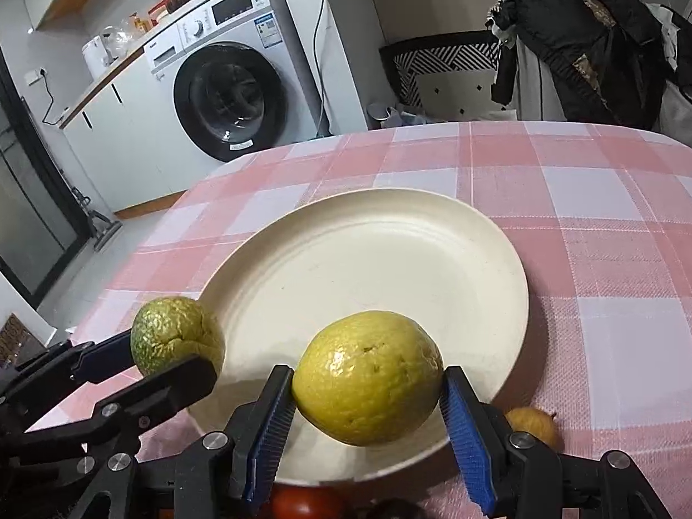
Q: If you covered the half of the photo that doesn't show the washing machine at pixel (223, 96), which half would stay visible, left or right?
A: left
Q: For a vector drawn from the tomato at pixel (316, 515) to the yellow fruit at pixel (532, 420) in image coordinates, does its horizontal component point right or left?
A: right
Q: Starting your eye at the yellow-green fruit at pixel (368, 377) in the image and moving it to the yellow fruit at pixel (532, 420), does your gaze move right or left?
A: right
